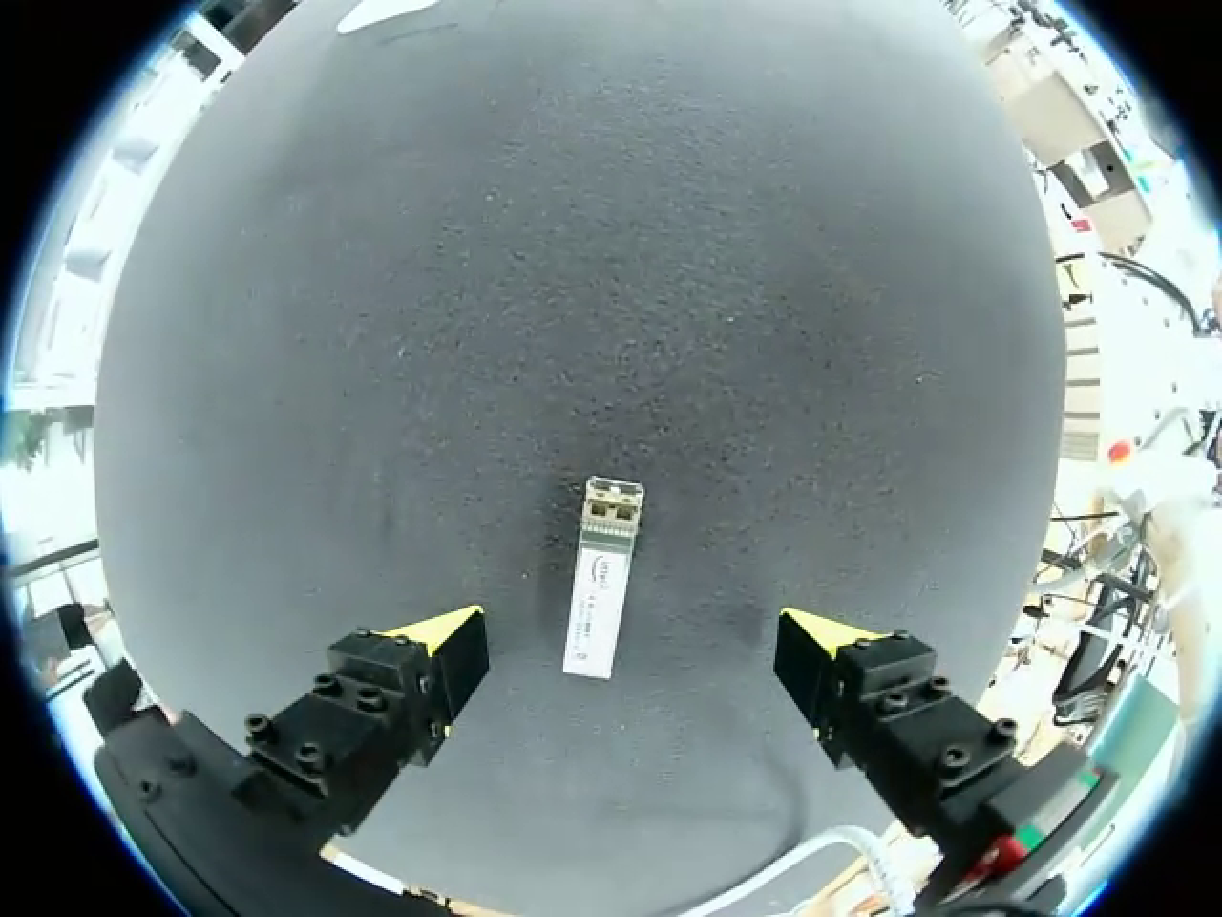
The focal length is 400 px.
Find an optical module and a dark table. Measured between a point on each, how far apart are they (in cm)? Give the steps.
Optical module: pixel (606, 579), depth ≈ 9.9 cm
Dark table: pixel (575, 230), depth ≈ 10.0 cm
Gap across the image ≈ 9.6 cm
Depth gap = 10.0 - 9.9 = 0.1 cm
Distance = √(gap across the image² + depth gap²) = √(9.6² + 0.1²) = 9.6 cm
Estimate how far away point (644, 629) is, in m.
0.109
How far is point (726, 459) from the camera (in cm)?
10.6
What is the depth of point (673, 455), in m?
0.105
